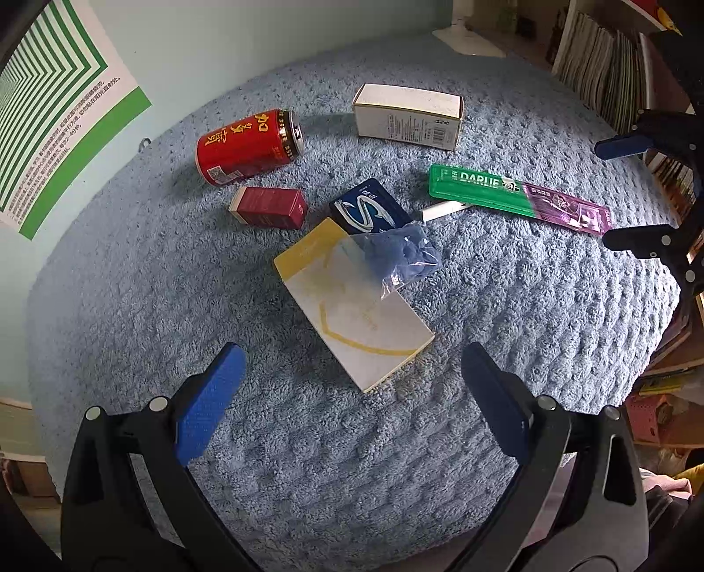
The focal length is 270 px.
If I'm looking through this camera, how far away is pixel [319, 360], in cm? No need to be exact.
roughly 21 centimeters
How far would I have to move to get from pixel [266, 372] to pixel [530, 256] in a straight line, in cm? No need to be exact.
roughly 25 centimeters
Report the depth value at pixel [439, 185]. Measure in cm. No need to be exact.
roughly 23 centimeters
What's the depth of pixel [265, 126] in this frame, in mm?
roughly 227 millimeters
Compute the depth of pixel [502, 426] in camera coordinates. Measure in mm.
roughly 70 millimeters
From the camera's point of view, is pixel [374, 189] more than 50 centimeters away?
no
